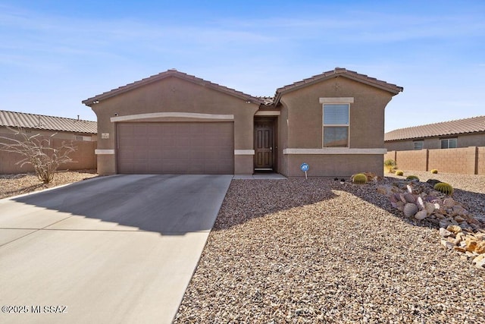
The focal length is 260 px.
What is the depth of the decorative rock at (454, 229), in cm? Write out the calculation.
Endpoints: (446, 229), (461, 229)
True size: about 27.0 cm
Apparent size = 461 - 446 = 15 px
Depth = focal length * true size / apparent size = 260 * 27.0 / 15 = 468.0 cm
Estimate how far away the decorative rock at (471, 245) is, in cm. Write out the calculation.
Endpoints: (470, 237), (470, 251)
True size: about 20.8 cm
Apparent size = 251 - 237 = 14 px
Depth = focal length * true size / apparent size = 260 * 20.8 / 14 = 386.3 cm
